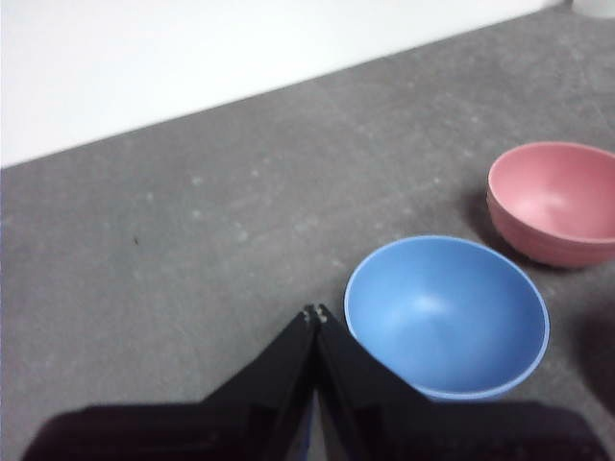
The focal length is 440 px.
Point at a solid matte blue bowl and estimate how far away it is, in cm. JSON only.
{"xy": [440, 307], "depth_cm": 40.7}
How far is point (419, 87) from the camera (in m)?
0.75
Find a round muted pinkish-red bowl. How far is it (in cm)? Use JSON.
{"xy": [550, 189], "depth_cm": 50.1}
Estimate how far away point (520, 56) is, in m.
0.80
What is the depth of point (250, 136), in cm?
68.6
